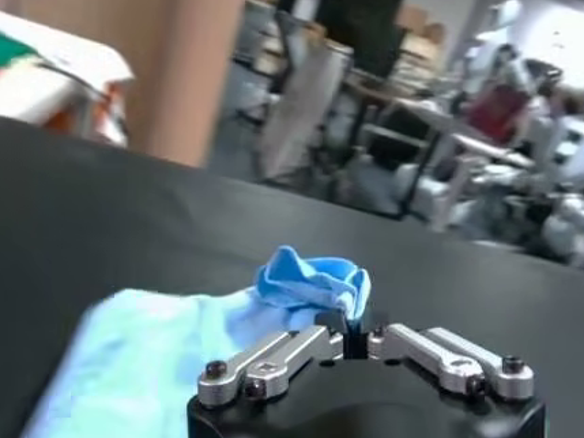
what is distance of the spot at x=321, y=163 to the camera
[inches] 101.3 in
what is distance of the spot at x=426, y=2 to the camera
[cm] 628.5 cm
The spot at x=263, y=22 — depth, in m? 5.219 m
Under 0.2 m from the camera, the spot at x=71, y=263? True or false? False
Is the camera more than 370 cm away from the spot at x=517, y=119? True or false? False
